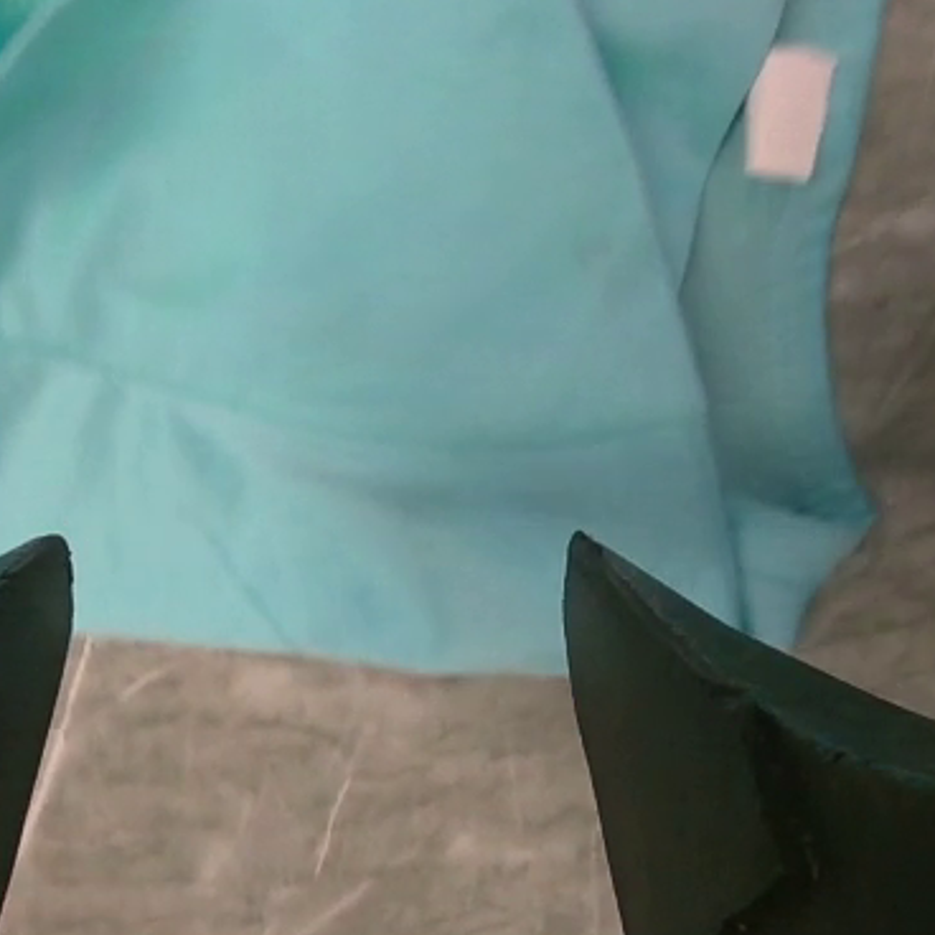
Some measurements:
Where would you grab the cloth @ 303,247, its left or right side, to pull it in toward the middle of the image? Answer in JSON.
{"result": "right"}
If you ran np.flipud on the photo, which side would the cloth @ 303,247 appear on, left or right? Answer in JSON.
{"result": "left"}
